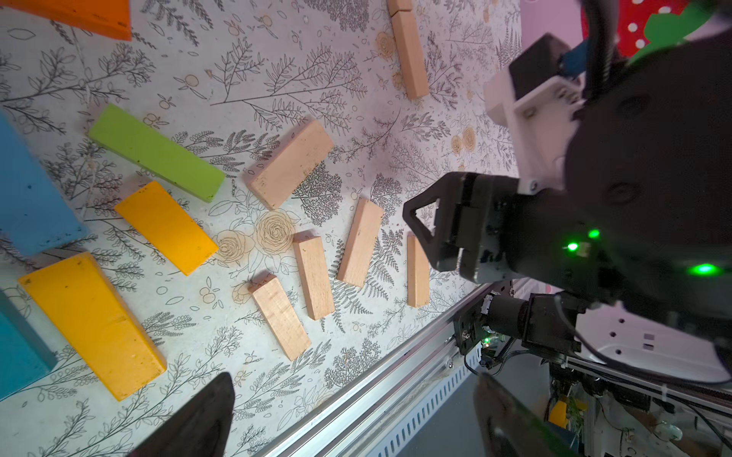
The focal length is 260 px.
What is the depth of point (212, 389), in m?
0.082
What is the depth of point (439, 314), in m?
0.394
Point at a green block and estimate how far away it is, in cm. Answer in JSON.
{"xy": [118, 130], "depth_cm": 16.3}
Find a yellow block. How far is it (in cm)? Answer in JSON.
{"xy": [72, 291], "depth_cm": 15.2}
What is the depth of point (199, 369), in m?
0.205
